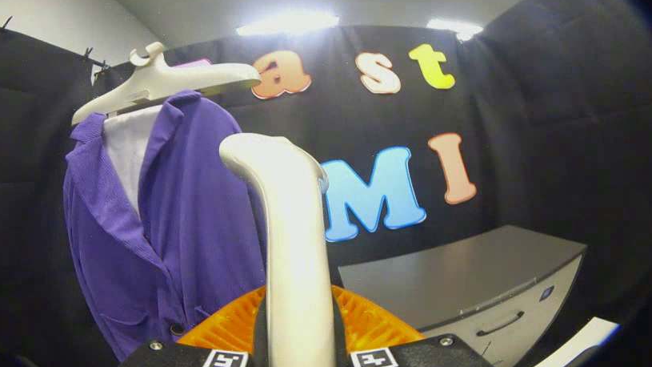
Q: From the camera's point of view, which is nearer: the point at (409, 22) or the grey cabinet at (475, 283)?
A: the grey cabinet at (475, 283)
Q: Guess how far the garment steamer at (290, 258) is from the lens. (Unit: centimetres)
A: 11.9 cm
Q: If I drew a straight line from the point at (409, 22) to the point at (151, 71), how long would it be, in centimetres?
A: 343.6 cm
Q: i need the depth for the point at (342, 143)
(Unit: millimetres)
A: 913 mm
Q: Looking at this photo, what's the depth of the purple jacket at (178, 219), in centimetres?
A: 29.2 cm
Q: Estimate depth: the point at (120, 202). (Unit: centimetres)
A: 28.0 cm
